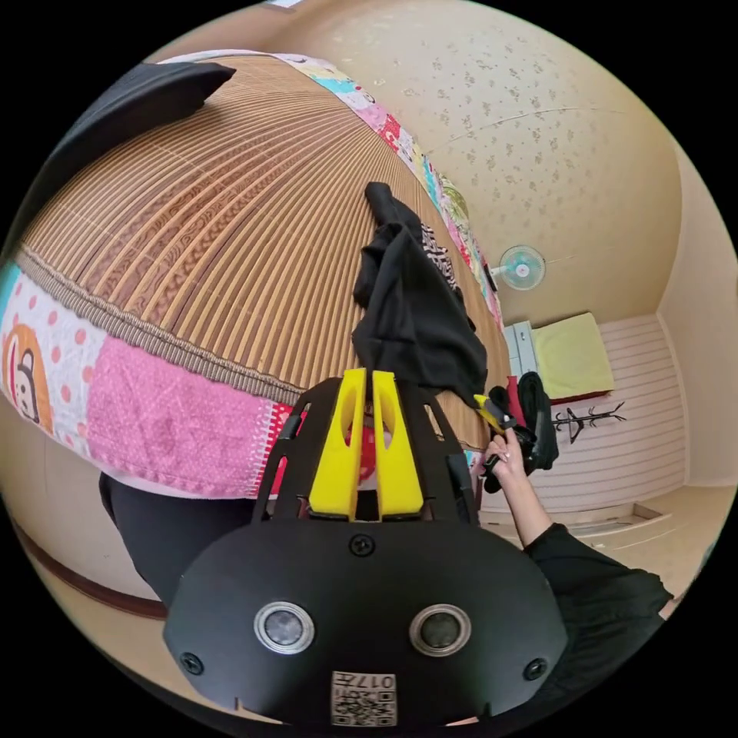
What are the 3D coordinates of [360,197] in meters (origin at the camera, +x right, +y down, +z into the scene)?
(-0.020, -0.279, 0.274)

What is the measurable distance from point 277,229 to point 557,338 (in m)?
2.89

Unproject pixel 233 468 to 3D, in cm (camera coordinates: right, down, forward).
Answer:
(-9.2, 6.1, 11.8)

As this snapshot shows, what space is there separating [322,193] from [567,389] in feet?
8.90

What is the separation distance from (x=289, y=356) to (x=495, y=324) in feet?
4.33

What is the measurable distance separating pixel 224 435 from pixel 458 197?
5.202ft

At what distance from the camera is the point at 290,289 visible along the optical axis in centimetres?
16.4

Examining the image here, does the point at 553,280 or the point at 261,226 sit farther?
the point at 553,280

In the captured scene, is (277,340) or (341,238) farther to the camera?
(341,238)

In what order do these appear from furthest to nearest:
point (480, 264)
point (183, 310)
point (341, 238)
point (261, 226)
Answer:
point (480, 264), point (341, 238), point (261, 226), point (183, 310)

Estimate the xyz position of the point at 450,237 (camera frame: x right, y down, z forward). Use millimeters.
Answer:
(313, -564, 751)

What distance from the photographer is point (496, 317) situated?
1273 mm

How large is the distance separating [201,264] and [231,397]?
3.73 inches

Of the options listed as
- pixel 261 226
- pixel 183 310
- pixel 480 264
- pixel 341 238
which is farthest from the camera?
pixel 480 264

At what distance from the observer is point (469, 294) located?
2.446 ft

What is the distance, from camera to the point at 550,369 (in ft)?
6.44

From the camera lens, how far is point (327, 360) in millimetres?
180

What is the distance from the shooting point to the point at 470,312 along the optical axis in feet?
2.25

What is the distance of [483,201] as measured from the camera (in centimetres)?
113.4

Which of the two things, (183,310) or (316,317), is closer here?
(183,310)

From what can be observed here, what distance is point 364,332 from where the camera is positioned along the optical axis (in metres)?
0.21

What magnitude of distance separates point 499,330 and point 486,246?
0.83m

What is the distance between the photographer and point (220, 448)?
0.11 m
